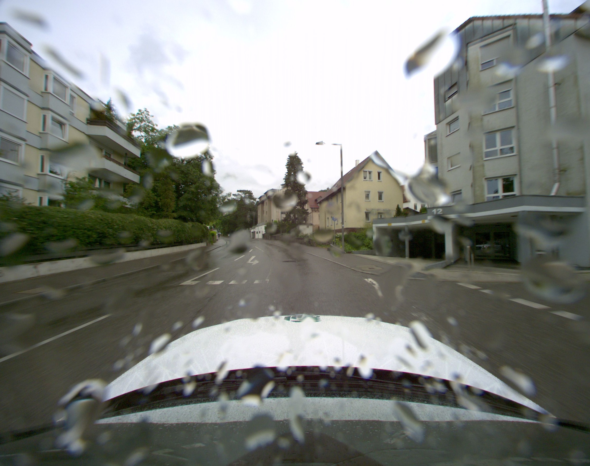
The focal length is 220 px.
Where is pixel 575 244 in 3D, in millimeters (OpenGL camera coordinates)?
(12728, -562, -10165)

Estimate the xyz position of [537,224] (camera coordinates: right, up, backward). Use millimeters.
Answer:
(12501, 403, -11602)

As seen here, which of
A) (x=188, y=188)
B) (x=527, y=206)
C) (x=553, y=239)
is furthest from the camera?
(x=188, y=188)

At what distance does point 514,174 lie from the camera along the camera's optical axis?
1248cm

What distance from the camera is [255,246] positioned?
29.0 meters

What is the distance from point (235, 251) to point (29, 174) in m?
14.2

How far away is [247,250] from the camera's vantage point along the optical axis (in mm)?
21524

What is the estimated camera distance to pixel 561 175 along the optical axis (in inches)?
418

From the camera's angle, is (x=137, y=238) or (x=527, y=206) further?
(x=137, y=238)

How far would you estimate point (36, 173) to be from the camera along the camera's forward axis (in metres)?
14.4

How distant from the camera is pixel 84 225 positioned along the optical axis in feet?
29.7

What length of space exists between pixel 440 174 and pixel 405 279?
14.9 meters

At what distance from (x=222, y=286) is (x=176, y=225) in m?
13.0

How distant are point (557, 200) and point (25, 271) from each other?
20411 mm

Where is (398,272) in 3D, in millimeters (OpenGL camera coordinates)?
(3483, -1423, -7712)

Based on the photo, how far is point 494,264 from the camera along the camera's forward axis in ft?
41.6

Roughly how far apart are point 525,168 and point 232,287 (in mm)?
16211

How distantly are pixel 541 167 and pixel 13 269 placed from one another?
2224 cm

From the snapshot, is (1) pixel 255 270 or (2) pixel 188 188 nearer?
(1) pixel 255 270

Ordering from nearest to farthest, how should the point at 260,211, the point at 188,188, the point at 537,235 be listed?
1. the point at 537,235
2. the point at 188,188
3. the point at 260,211

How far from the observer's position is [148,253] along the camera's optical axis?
13728 mm

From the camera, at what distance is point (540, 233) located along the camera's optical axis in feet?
37.7

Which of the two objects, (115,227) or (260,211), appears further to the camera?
(260,211)
